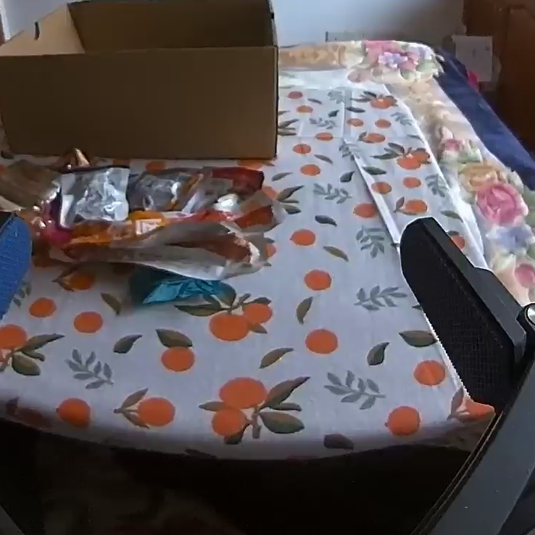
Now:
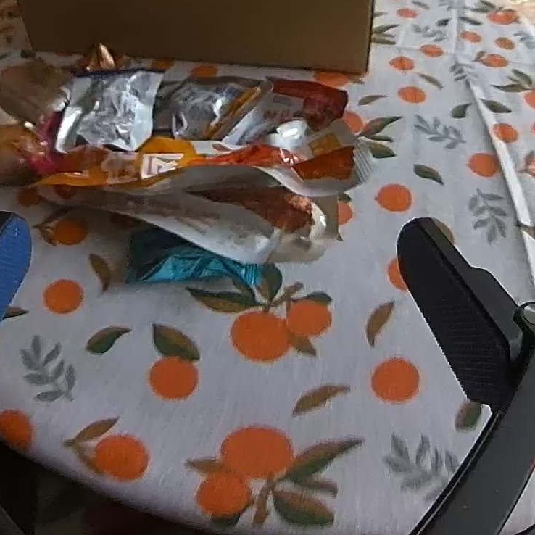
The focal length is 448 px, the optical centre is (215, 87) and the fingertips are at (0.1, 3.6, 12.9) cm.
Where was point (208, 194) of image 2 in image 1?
[180, 244]
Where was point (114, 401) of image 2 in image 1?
[142, 380]
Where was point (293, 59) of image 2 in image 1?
[221, 152]
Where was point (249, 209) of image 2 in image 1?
[209, 250]
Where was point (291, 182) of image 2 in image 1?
[234, 229]
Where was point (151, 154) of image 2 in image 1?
[140, 220]
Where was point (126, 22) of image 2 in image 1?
[93, 131]
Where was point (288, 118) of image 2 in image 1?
[223, 193]
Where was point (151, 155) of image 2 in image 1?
[140, 220]
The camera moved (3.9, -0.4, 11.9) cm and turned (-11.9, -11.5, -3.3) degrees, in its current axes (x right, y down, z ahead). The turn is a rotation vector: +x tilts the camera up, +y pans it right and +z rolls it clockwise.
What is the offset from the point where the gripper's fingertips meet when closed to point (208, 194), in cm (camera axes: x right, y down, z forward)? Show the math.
In image 1: (180, 244)
Lens distortion: small
With the camera's turn undone = (180, 244) rotated by (11.9, 11.5, 3.3) degrees = (264, 146)
Shift in x = 264 - 208 = 56 px
Pixels from centre = 264 - 215 = 49 px
Depth = (focal length · move right - pixels from centre · move ahead) / shift = (448 · 3.9 - 49 · 11.9) / 56 = (1747.2 - 583.1) / 56 = 1164.1 / 56 = 20.8 cm
Right of the camera = (x - centre x) · depth / focal length = (208 - 215) · 20.8 / 448 = -0.3 cm
Down from the camera = (y - centre y) · depth / focal length = (194 - 87) · 20.8 / 448 = 5.0 cm
Offset = (right, down, depth) - fingertips = (-0.3, 5.0, 20.8) - (0.1, 3.6, 12.9) = (-0.4, 1.4, 7.9) cm
Between the fingers? no
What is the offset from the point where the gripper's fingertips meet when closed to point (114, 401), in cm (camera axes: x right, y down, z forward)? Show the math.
In image 1: (142, 380)
Lens distortion: large, but it mostly cancels out here
With the camera's turn undone = (142, 380) rotated by (11.9, 11.5, 3.3) degrees = (223, 257)
Shift in y = 257 - 401 = -144 px
Pixels from centre = 257 - 87 = 170 px
Depth = (focal length · move down - pixels from centre · move ahead) / shift = (448 · (-0.4) - 170 · 11.9) / (-144) = (-179.2 - 2023) / (-144) = -2202.2 / (-144) = 15.3 cm
Right of the camera ≈ -4.3 cm
Down from the camera ≈ 13.4 cm
Offset = (right, down, depth) - fingertips = (-4.3, 13.4, 15.3) - (0.1, 3.6, 12.9) = (-4.4, 9.8, 2.4) cm
Between the fingers? no
